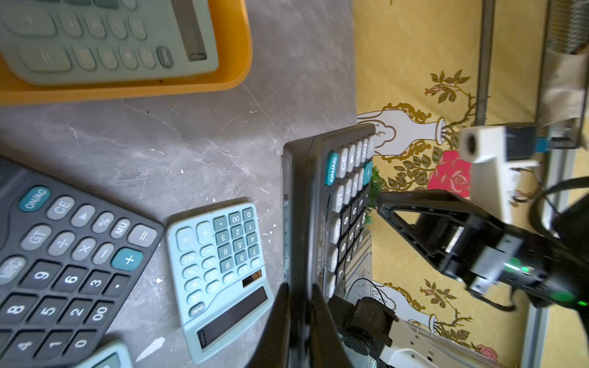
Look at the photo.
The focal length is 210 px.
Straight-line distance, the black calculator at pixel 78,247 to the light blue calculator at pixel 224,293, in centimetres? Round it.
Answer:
15cm
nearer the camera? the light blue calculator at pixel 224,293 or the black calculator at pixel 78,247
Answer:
The black calculator
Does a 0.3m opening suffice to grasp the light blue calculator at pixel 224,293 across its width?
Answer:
Yep
